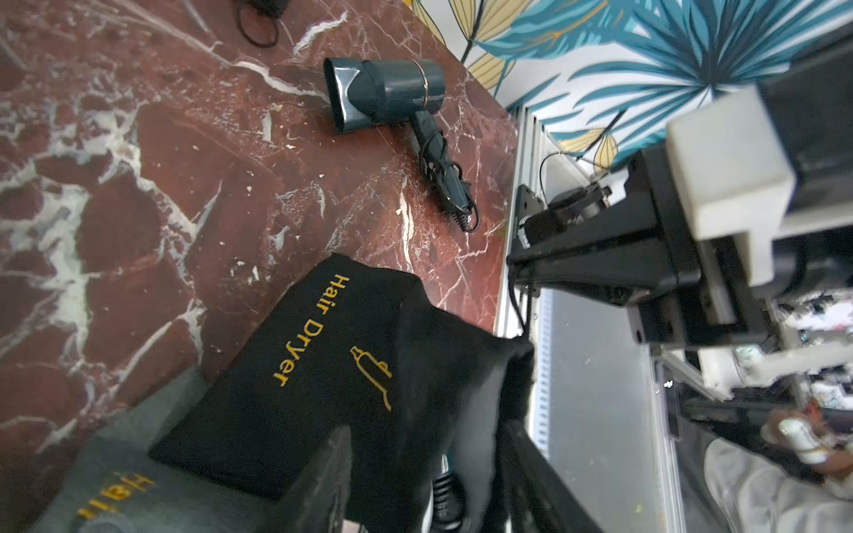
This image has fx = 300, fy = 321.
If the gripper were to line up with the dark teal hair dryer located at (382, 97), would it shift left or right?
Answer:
Left
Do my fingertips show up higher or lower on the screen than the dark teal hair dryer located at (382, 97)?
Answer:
Lower
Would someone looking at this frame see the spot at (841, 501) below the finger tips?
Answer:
Yes
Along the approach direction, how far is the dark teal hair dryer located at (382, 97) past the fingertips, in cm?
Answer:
32.7 centimetres
